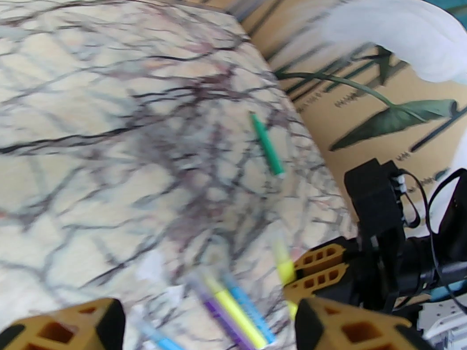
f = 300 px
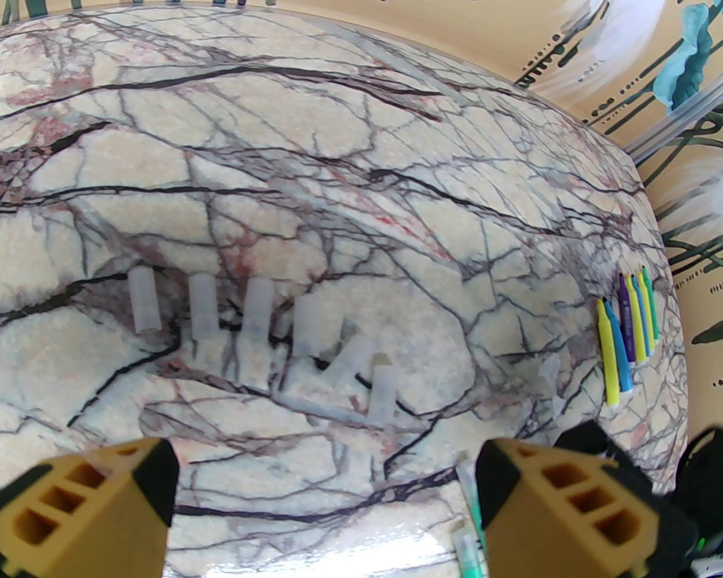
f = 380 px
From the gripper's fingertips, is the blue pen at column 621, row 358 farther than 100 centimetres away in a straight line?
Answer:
no
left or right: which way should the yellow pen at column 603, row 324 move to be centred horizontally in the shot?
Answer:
left
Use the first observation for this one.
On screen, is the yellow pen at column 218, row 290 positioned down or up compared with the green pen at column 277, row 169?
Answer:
down
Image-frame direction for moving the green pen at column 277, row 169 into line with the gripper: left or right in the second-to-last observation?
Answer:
left
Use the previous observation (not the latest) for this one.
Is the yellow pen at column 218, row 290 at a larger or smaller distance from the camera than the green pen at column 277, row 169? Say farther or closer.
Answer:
closer
